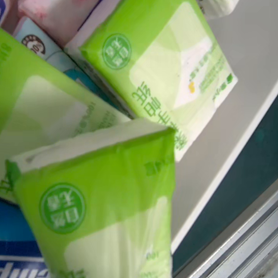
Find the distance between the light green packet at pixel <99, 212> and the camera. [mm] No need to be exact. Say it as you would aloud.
seventy-one millimetres
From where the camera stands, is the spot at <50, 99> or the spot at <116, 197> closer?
the spot at <116, 197>
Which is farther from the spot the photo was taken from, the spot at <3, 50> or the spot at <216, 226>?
the spot at <216, 226>
